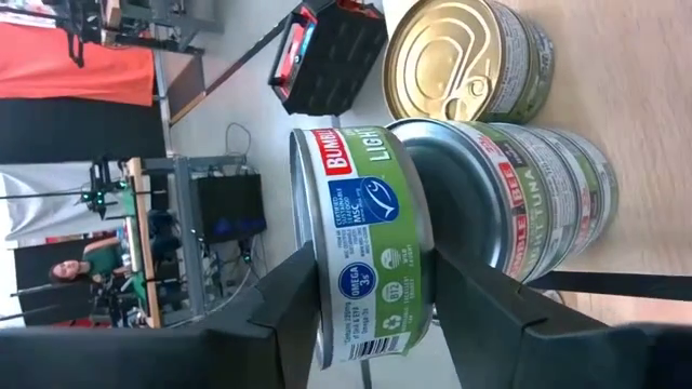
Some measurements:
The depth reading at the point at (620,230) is 0.6 feet.
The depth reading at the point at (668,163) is 0.6 feet.
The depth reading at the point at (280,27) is 7.6 feet.
